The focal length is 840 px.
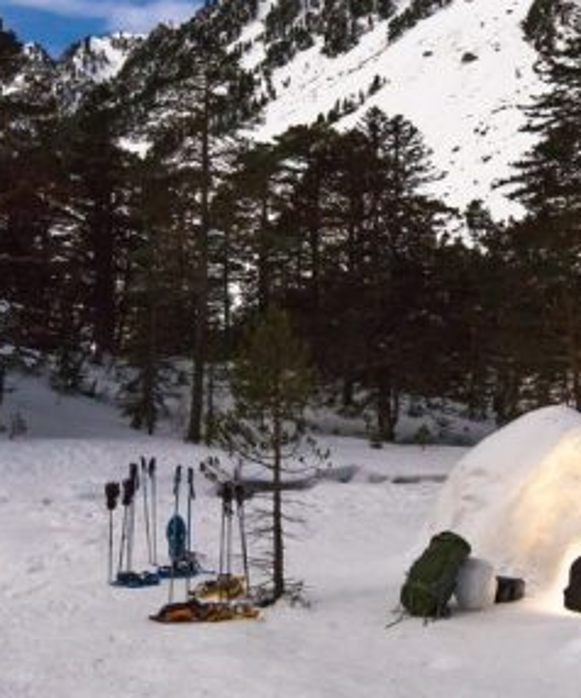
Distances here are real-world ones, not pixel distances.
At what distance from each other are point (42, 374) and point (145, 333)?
560cm

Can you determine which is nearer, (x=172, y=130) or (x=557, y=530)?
(x=557, y=530)

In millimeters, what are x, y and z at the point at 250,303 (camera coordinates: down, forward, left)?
(-2386, 43454, 2011)

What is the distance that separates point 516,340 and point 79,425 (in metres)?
15.7

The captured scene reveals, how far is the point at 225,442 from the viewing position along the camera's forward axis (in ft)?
43.1

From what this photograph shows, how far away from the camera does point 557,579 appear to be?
12.7m

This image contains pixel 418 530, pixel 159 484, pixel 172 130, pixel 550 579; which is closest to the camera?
pixel 550 579

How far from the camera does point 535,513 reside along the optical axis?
44.9ft

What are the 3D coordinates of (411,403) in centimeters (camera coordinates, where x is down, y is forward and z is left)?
(249, 3921, -566)

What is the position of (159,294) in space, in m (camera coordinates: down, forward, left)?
(-2.04, 30.72, 4.66)

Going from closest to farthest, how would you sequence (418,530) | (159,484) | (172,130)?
(418,530) < (159,484) < (172,130)

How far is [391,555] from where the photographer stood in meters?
17.0

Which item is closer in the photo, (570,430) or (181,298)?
(570,430)

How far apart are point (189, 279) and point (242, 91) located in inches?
374

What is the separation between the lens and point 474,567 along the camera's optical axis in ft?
39.8

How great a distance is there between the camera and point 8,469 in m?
23.6

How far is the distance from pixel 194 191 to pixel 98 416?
9.32 m

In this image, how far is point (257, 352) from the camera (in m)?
13.3

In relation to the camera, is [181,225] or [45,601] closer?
[45,601]

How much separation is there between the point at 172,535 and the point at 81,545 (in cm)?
336

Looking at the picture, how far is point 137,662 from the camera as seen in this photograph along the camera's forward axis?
10.2 m

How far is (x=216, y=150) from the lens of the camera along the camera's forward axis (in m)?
30.3

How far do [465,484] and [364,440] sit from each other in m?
16.4
